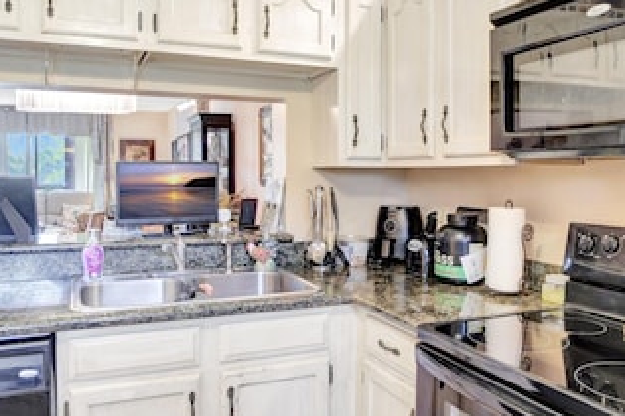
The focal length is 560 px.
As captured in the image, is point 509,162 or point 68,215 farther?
point 68,215

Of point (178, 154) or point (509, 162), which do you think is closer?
point (509, 162)

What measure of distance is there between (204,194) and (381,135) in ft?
2.78

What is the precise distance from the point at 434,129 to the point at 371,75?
467mm

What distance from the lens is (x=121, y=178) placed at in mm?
2420

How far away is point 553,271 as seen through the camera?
208 cm

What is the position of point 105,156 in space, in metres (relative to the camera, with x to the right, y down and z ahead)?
(-2.51, -0.65, 6.89)

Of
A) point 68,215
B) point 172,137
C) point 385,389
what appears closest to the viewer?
point 385,389

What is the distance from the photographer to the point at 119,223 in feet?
7.99

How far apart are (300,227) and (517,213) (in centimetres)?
108

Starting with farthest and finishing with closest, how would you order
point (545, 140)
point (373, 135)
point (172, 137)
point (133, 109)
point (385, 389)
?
point (172, 137), point (133, 109), point (373, 135), point (385, 389), point (545, 140)

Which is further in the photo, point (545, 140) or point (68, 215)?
point (68, 215)

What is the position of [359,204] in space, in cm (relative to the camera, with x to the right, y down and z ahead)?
(24, -3, 283)

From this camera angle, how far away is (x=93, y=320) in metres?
1.75

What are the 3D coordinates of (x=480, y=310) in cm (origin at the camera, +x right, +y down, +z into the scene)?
(54, 32, 182)

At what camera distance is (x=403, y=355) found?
5.95 ft

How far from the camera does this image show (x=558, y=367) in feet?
4.25

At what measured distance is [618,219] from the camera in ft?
5.94

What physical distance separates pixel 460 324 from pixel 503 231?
0.50 meters

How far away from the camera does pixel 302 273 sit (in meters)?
2.50

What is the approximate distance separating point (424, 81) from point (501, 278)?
799mm

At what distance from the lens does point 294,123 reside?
106 inches

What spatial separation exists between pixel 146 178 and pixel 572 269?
1730mm
